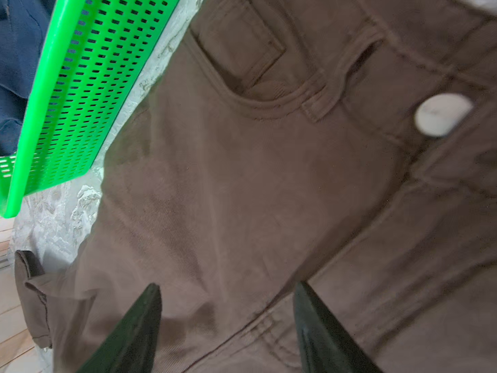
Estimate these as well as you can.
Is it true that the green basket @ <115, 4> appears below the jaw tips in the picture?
No.
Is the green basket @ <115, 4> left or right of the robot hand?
That's left.
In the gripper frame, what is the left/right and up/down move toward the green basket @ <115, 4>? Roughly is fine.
The gripper should go 7 cm to the left and 11 cm up.
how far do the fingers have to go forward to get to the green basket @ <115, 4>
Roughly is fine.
13 cm ahead.
